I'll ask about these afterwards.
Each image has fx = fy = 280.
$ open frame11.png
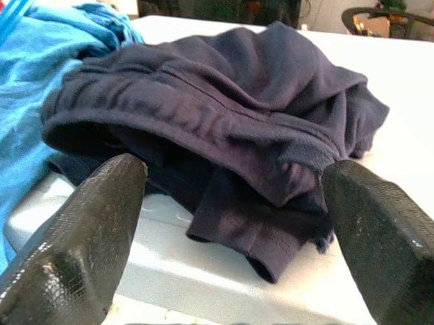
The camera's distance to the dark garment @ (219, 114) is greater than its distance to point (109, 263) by 2.7 inches.
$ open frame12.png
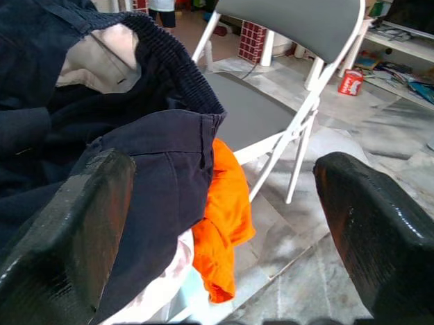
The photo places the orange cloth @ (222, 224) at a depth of 11.3 inches.
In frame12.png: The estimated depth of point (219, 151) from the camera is 12.8 inches.
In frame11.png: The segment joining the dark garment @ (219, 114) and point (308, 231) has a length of 2.8 inches.
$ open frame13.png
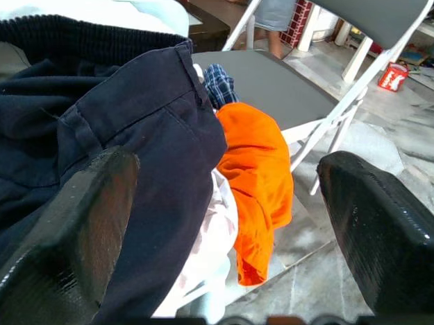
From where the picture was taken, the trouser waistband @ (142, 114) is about 6.7 inches away.
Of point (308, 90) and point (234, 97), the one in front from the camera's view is point (234, 97).
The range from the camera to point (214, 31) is 35.9 inches.
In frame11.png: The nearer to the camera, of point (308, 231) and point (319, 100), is point (308, 231).
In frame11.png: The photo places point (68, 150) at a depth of 6.7 inches.
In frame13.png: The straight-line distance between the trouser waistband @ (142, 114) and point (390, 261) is 5.7 inches.
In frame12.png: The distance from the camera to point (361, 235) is 2.8 inches.
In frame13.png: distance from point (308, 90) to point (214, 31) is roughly 14.6 inches
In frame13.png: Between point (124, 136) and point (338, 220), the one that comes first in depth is point (338, 220).
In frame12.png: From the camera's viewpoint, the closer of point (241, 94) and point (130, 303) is point (130, 303).
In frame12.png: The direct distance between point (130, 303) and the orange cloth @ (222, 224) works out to 4.6 inches.
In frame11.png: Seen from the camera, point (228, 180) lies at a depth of 5.7 inches.
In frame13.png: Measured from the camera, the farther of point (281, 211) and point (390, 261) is point (281, 211).
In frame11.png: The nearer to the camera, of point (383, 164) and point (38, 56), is point (383, 164).
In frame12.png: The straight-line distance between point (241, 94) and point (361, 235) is 31.7 inches.
